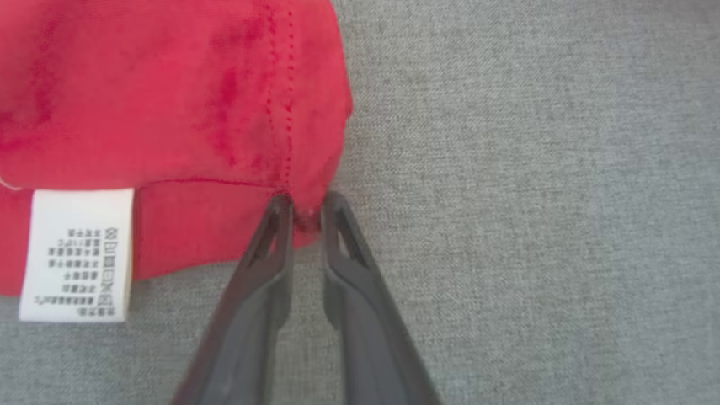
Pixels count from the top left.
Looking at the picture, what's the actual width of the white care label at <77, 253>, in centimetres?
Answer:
about 3 cm
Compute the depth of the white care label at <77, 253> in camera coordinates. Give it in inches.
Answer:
about 4 in
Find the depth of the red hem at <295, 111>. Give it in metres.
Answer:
about 0.10 m
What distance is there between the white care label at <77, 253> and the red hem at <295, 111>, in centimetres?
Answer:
about 6 cm
